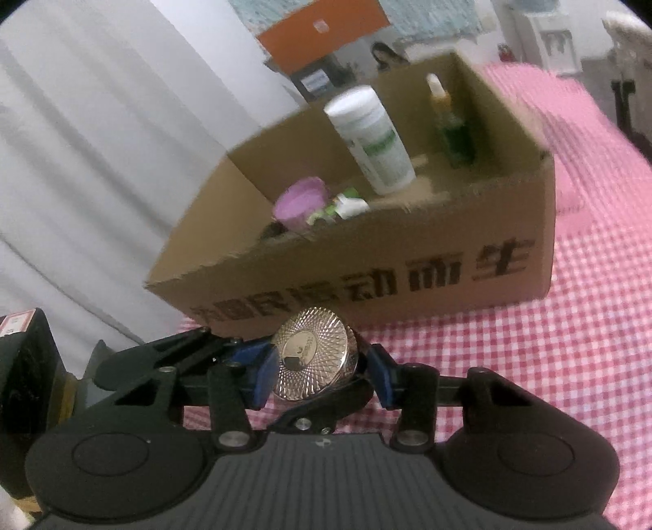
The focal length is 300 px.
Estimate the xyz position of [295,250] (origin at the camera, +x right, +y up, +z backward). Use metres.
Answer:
(-0.015, 0.015, -0.159)

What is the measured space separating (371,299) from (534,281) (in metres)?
0.10

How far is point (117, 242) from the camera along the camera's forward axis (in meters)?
0.95

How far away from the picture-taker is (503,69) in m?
0.33

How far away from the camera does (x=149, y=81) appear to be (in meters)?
1.01

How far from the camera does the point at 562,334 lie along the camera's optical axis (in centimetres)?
14.1

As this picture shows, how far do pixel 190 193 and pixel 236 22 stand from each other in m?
1.06

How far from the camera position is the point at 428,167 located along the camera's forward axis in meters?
0.29

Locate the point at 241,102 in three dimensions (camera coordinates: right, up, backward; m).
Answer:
(-0.384, 0.808, -1.204)

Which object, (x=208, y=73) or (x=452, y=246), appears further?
(x=208, y=73)

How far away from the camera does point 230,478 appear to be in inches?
1.70

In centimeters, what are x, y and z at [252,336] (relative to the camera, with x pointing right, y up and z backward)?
(-6.9, -5.6, -28.3)

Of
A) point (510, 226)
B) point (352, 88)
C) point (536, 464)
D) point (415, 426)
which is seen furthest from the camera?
point (352, 88)

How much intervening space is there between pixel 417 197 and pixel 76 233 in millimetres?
1100

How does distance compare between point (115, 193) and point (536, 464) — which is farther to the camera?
point (115, 193)

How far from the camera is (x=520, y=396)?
0.07 m

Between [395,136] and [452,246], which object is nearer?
[452,246]

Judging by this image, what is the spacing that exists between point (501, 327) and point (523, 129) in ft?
0.40

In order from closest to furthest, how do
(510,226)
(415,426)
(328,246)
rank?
(415,426)
(510,226)
(328,246)

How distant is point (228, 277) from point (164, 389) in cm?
12.7

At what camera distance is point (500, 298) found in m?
0.17

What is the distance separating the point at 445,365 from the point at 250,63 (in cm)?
168.0

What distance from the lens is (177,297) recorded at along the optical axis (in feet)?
0.78
